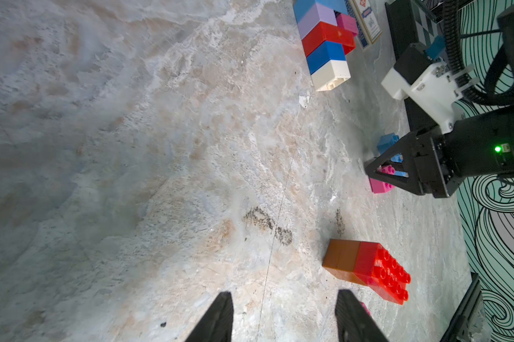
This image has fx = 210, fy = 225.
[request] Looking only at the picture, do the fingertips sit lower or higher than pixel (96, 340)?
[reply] higher
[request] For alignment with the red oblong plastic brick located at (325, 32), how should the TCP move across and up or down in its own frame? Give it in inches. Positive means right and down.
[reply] (1.9, -4.9)
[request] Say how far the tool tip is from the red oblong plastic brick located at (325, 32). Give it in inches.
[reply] 10.0
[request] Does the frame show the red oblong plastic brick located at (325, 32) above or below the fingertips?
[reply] above
